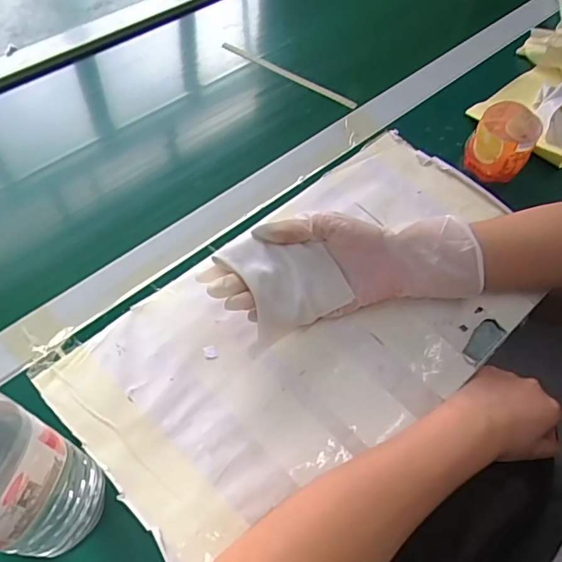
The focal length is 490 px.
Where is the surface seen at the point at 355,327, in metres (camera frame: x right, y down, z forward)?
(0.065, 0.040, 0.431)

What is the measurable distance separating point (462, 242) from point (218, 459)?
0.265m

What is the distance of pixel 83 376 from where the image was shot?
395mm

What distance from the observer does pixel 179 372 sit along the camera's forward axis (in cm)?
40.1

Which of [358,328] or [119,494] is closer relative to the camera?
[119,494]

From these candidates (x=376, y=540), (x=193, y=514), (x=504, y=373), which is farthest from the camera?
(x=504, y=373)

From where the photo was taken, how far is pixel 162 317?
42.8 cm

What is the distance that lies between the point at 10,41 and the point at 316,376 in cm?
55.8

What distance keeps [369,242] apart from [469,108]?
0.284 meters

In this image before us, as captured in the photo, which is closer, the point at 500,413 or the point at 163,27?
the point at 500,413

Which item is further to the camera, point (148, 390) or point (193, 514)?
point (148, 390)

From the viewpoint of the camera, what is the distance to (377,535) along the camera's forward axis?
1.013 feet

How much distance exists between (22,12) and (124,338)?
501 mm

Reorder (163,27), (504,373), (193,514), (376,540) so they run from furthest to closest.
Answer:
1. (163,27)
2. (504,373)
3. (193,514)
4. (376,540)

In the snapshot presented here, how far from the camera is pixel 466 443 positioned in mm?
355

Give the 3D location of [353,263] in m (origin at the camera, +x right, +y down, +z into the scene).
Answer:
(0.060, -0.015, 0.410)

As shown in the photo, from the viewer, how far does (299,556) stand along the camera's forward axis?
282mm

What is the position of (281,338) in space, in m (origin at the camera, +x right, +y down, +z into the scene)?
(0.000, 0.049, 0.419)

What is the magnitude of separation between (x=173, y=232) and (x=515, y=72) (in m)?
0.494

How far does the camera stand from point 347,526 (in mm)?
302

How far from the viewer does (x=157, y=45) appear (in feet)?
2.267

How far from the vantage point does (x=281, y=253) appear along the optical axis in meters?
0.419

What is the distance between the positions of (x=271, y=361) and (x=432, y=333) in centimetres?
14.5
